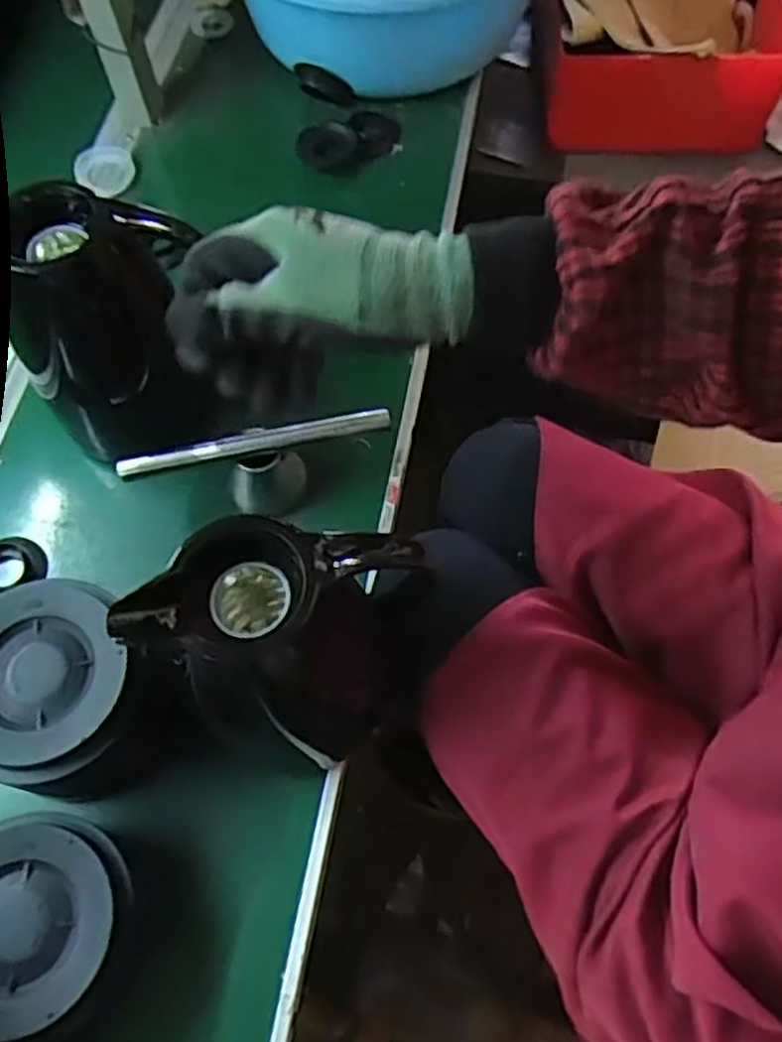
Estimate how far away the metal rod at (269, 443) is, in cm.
57.6
